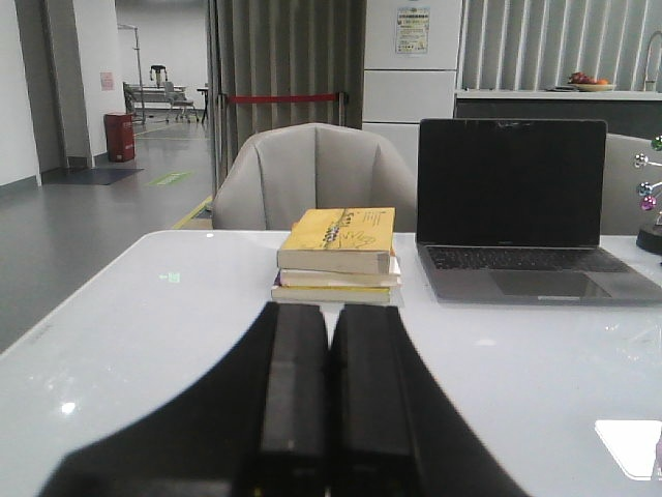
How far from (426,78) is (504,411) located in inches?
112.10

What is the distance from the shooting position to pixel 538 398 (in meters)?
0.459

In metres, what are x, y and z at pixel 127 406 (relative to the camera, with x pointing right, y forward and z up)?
(-0.176, 0.441, -0.156)

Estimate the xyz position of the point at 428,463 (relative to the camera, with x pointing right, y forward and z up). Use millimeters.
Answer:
(13, 69, -32)

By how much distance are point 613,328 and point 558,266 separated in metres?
0.171

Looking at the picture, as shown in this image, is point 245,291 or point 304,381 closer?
point 304,381

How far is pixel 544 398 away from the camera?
0.459m

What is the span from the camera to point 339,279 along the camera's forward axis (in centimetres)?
64.5

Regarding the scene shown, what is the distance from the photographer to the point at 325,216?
2.592ft

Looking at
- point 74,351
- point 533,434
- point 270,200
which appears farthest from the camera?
point 270,200

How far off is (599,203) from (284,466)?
875 mm

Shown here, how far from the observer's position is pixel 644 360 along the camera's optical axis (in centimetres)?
52.0

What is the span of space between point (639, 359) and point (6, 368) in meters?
0.630

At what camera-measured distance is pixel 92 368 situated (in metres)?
0.497

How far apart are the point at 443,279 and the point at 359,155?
21.95 inches

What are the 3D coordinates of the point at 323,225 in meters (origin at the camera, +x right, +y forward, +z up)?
(-0.013, 0.747, 0.000)

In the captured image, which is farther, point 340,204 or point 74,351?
point 340,204

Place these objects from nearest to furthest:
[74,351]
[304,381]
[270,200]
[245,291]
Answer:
[304,381]
[74,351]
[245,291]
[270,200]

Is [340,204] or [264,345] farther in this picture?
[340,204]

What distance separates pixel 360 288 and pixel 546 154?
40.1cm

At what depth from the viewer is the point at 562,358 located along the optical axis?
1.716 feet

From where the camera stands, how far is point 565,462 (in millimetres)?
384

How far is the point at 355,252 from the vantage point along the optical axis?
0.632 metres
